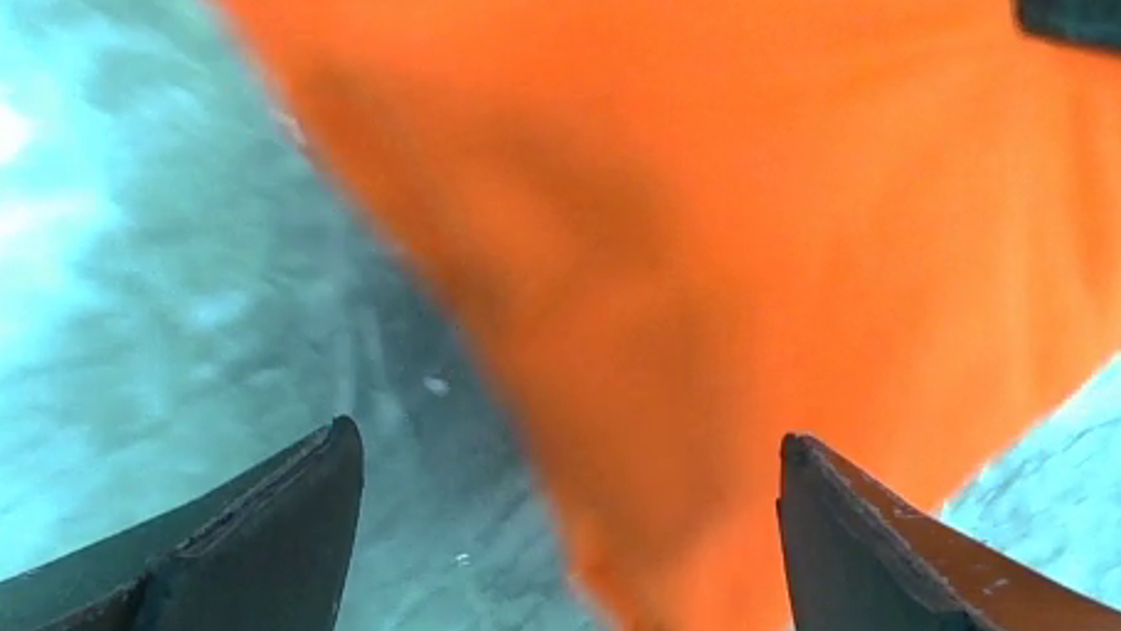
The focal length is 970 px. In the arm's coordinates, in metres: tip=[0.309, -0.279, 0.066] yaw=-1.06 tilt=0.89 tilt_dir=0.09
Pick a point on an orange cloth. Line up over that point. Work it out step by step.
Orange cloth: at (639, 23)
Spot straight below the gripper: (462, 400)
Offset right in the image: about 0.026 m
Offset up in the image: about 0.073 m
Image right, in the arm's axes = (cos(yaw), sin(yaw)) = (cos(-1.06), sin(-1.06)) = (0.489, -0.872)
Image up, in the arm's axes = (-sin(yaw), cos(yaw)) = (0.872, 0.489)
Move = offset right * image right + offset up * image up = 0.026 * (0.489, -0.872) + 0.073 * (0.872, 0.489) = (0.076, 0.013) m
Goal = tip + move = (0.309, -0.279) + (0.076, 0.013) = (0.385, -0.266) m
Distance to move = sqrt(0.076^2 + 0.013^2) = 0.077 m
Already lined up (within 0.02 m)? 0.077 >= 0.02, so no
